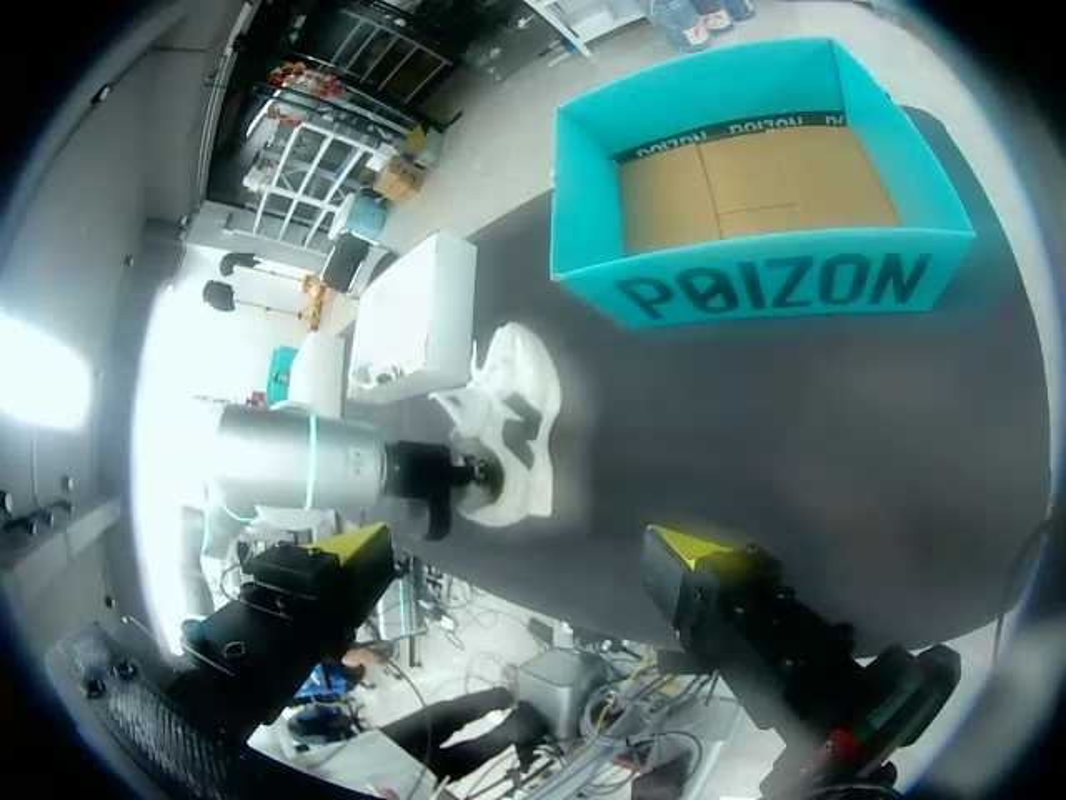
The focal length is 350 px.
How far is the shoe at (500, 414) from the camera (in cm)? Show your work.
Real span ≈ 22.9 cm
Opposite edges: (486, 355), (526, 515)
Apparent span = sqrt((526 - 486)^2 + (515 - 355)^2) = 165 px
Depth = focal length * real span / apparent span = 350 * 22.9 / 165 = 48.6 cm
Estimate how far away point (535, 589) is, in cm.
47.6
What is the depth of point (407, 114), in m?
2.536
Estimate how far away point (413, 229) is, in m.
2.684
